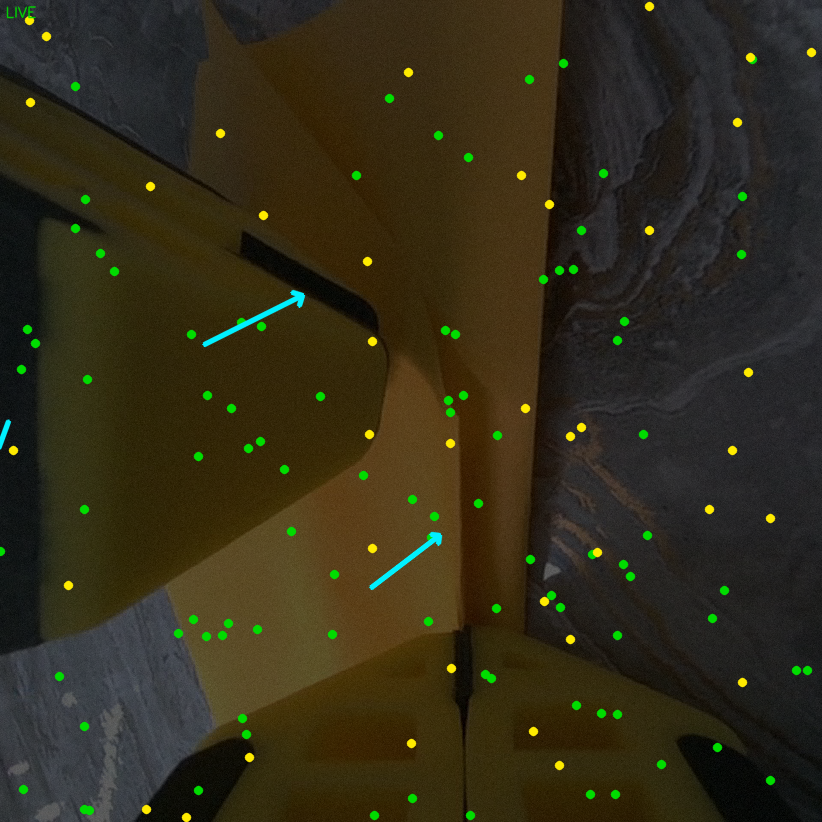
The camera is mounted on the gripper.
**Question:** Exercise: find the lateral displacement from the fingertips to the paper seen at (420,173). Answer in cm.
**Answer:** Left: 0.6 cm

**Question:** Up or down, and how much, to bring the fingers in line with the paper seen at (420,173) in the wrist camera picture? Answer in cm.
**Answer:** Up: 6.2 cm

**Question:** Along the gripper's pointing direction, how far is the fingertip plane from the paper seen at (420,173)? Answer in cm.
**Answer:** 3.0 cm

